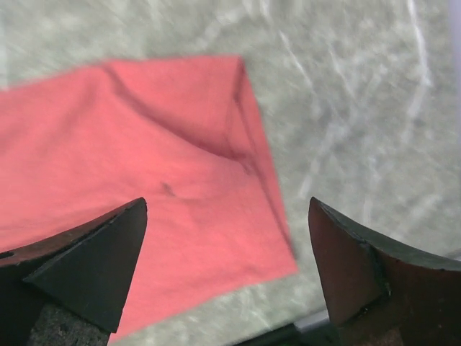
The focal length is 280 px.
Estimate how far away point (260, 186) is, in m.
0.28
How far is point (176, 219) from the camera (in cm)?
27.4
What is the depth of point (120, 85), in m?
0.24
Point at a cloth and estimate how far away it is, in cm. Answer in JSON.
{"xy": [98, 137], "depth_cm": 24.6}
